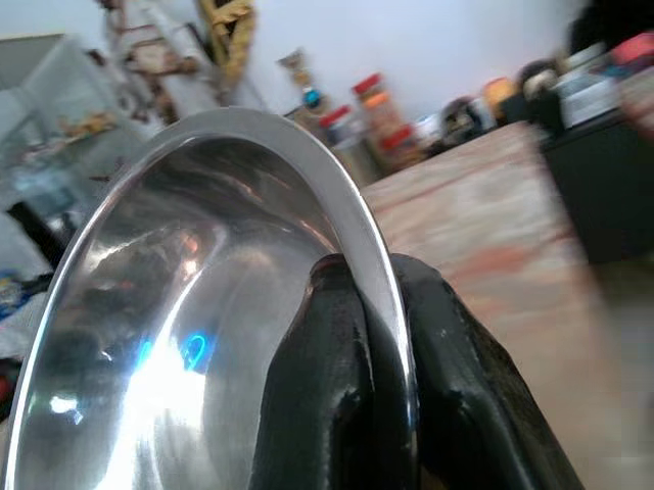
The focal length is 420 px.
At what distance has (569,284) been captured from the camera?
0.290 m

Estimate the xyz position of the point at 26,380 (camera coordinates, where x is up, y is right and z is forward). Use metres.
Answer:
(-0.055, -0.120, 0.165)

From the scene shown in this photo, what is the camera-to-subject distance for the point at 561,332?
0.257 m

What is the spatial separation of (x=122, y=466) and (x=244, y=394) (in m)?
0.066

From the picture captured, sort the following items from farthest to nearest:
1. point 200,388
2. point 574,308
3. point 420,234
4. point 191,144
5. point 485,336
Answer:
1. point 420,234
2. point 574,308
3. point 200,388
4. point 191,144
5. point 485,336

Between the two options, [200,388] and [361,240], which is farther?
[200,388]

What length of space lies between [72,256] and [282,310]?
94mm

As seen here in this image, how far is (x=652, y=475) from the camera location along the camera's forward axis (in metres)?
0.169

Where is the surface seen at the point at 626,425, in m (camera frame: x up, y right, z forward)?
(-0.084, 0.140, 0.190)

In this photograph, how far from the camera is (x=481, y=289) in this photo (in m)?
0.336

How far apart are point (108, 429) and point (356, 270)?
0.151 metres

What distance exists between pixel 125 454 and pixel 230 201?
4.36 inches

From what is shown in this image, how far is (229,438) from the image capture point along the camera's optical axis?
0.143 metres

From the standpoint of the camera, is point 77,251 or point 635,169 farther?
point 635,169

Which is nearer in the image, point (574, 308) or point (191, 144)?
point (191, 144)

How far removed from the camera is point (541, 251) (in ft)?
1.115

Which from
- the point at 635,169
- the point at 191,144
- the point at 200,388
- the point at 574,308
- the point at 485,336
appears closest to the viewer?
the point at 485,336

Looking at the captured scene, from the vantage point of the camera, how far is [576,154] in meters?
0.855

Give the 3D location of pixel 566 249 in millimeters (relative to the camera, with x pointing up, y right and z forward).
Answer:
(-5, 191, 325)

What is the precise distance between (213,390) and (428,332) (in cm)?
11.6

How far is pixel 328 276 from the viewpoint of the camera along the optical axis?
76 mm

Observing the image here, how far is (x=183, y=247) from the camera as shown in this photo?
16.7cm
